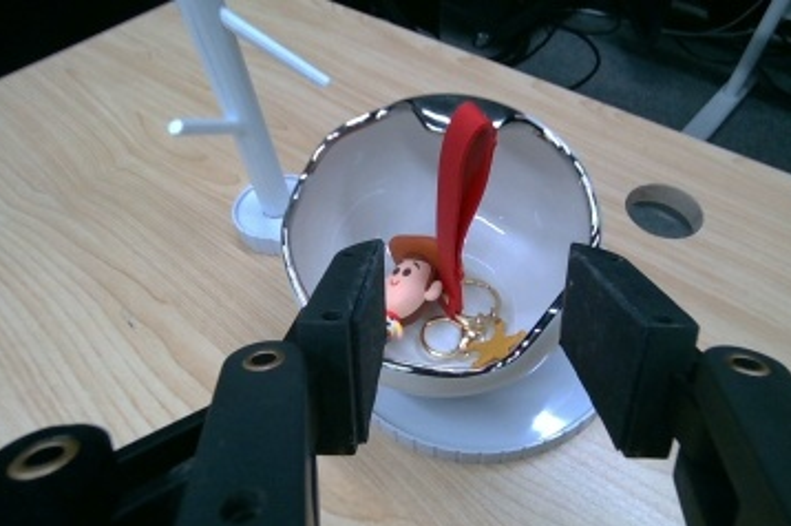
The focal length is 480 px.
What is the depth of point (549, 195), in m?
0.23
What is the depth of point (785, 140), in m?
1.35
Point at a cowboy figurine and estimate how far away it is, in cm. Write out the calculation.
Position in the image: (412, 283)
Opposite edges: (414, 237), (414, 319)
Size in pixels = 319 - 237 = 82 px
True size ~ 4.0 cm
Distance = focal length * true size / size in pixels = 480 * 4.0 / 82 = 23.4 cm
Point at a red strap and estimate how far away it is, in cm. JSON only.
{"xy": [467, 146], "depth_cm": 17.3}
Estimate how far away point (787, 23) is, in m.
1.59
